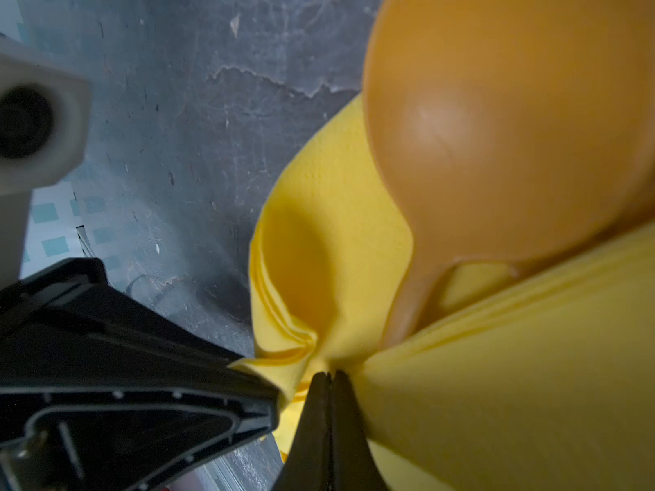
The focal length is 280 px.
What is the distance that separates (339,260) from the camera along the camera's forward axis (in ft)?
0.26

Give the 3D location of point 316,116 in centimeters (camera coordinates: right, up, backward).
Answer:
(-0.3, 3.3, -7.3)

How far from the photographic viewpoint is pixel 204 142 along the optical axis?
11.6cm

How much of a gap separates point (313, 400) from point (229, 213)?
77mm

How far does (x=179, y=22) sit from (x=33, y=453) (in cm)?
14.1

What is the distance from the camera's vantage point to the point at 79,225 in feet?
1.66

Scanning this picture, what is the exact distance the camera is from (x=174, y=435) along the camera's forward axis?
0.10 metres

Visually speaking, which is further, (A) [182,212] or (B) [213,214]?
(A) [182,212]

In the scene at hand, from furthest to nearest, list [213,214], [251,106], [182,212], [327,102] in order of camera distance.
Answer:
[182,212] → [213,214] → [251,106] → [327,102]

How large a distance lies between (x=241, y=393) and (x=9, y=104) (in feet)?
0.31

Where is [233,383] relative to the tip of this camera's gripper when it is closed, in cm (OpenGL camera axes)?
(-3.1, 0.5, 0.5)

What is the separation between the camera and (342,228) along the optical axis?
2.95 inches

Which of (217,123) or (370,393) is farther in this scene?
(217,123)

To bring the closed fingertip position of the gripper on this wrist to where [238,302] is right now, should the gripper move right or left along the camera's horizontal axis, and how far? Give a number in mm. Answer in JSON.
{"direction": "left", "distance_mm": 44}

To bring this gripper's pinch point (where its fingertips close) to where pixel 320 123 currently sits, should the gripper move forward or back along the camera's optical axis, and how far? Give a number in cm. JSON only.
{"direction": "back", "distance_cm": 2.3}

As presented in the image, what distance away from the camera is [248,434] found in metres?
0.10

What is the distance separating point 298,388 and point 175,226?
0.389 feet

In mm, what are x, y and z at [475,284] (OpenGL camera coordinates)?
(33, -8, -61)

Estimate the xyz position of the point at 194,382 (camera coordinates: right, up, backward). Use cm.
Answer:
(-4.1, -3.9, -8.6)

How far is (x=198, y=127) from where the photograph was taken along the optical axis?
11.6 centimetres

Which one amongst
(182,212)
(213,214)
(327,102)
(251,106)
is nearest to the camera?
(327,102)

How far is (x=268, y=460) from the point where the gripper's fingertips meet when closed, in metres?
0.11

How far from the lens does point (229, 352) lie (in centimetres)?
10.2

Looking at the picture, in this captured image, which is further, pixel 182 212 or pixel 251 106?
pixel 182 212

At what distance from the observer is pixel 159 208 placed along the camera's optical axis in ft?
0.58

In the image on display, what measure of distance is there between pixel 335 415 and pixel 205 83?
0.12 metres

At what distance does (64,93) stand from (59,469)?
0.353ft
